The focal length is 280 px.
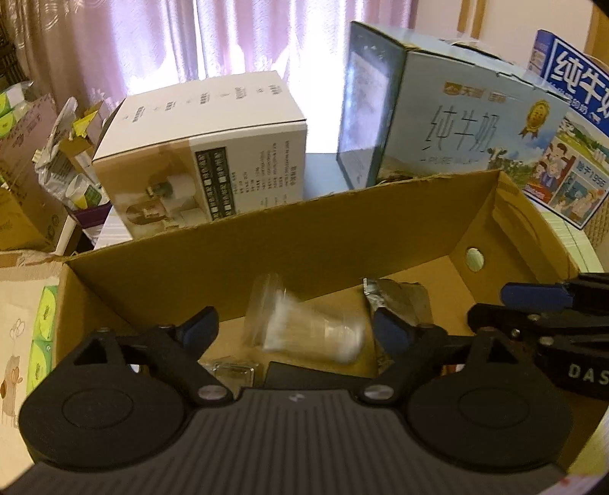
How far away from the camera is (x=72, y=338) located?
107 millimetres

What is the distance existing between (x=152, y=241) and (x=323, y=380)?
0.136 meters

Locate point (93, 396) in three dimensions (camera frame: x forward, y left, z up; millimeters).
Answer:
(47, 48, -37)

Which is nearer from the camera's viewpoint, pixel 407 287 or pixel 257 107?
pixel 257 107

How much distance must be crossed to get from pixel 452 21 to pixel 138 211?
941 mm

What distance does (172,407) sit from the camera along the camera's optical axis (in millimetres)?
51

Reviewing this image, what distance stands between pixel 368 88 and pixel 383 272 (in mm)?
175

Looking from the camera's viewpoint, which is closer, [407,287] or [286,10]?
[407,287]

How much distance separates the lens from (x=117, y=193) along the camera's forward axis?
0.204 metres

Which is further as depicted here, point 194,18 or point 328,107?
point 328,107

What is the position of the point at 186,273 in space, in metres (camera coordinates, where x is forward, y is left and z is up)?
(0.167, 0.068, -0.019)

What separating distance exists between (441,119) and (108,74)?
4.273 ft

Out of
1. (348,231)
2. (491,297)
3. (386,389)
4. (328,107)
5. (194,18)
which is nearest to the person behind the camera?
(386,389)

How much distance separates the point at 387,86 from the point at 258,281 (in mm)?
183

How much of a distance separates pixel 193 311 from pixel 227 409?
16.6cm

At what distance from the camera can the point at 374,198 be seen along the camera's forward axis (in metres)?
0.169

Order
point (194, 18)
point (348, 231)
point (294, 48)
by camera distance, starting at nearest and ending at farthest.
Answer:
point (348, 231) → point (194, 18) → point (294, 48)

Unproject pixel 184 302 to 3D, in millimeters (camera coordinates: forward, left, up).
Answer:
(192, 81, -44)

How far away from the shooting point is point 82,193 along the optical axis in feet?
1.968

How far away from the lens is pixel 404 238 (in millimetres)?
220

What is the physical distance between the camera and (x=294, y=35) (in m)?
0.898

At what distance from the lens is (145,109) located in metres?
0.222

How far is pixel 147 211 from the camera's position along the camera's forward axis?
230 mm
